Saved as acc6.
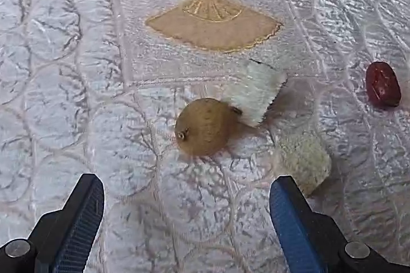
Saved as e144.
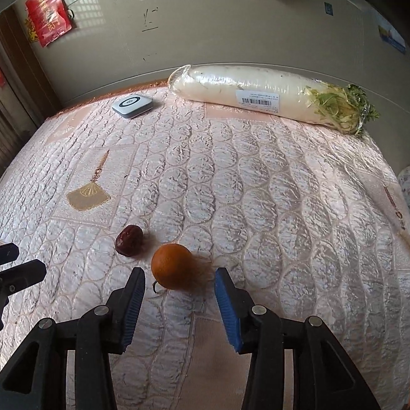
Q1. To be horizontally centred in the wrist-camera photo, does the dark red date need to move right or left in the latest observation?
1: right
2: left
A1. 1

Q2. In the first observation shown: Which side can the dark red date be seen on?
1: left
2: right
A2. 2

